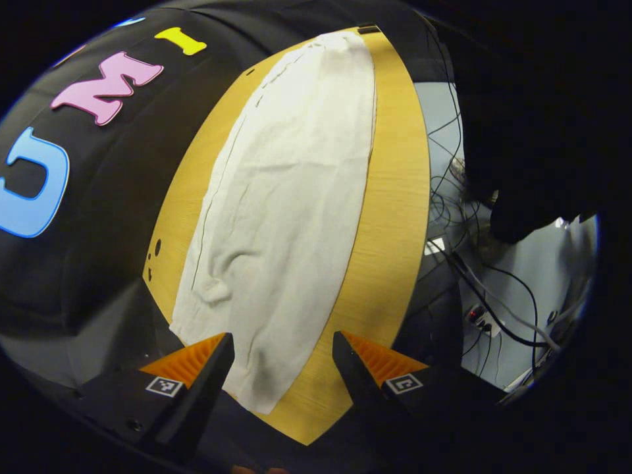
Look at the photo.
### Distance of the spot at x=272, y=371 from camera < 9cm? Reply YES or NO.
NO

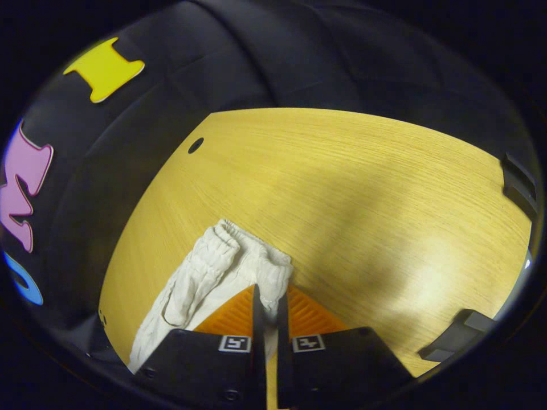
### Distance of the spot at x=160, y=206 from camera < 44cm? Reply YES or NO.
YES

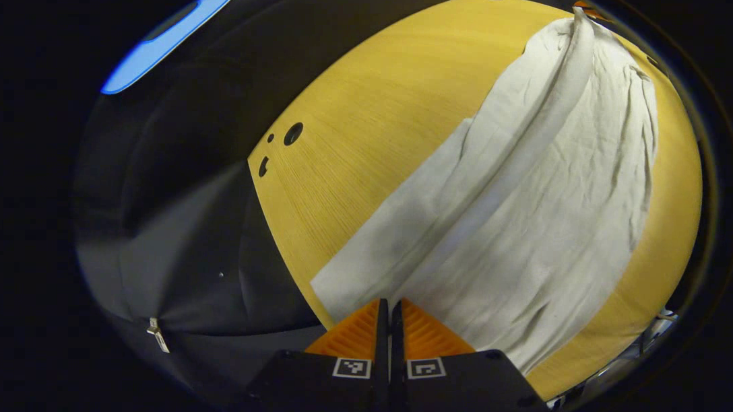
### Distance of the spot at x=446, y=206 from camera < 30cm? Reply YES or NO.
YES

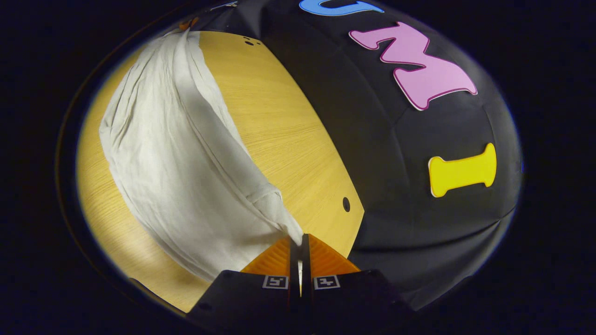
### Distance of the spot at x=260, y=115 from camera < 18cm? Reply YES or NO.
NO

